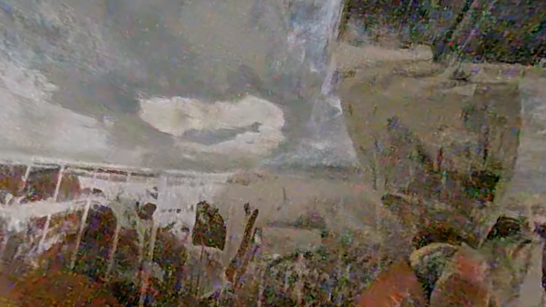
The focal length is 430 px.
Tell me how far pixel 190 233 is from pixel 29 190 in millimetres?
185

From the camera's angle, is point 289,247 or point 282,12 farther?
point 289,247

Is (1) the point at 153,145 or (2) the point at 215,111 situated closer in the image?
(2) the point at 215,111

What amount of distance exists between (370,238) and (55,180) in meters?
0.340

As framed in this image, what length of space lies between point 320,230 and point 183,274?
0.145 meters

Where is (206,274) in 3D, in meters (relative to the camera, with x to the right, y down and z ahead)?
(-0.068, 0.122, 0.437)

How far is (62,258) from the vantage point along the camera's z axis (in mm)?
434

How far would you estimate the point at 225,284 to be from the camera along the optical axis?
43.6cm

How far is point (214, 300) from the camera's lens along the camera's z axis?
0.429 metres

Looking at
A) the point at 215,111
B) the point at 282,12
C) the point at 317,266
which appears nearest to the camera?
the point at 282,12

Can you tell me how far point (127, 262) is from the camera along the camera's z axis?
434 mm

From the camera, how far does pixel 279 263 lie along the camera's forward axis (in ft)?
1.451

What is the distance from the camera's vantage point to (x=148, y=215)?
45.3cm

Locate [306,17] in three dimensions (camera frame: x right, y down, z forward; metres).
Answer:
(0.016, -0.065, 0.202)

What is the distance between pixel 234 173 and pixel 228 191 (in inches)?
0.80

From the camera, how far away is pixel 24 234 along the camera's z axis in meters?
0.442

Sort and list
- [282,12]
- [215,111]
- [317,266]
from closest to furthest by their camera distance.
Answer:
[282,12]
[215,111]
[317,266]

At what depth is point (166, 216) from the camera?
17.84 inches

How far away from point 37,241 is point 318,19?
39.0 cm

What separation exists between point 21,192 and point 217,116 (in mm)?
278

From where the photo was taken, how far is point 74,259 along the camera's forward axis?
1.426ft

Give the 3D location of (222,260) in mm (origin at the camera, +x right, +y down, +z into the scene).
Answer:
(-52, 109, 444)
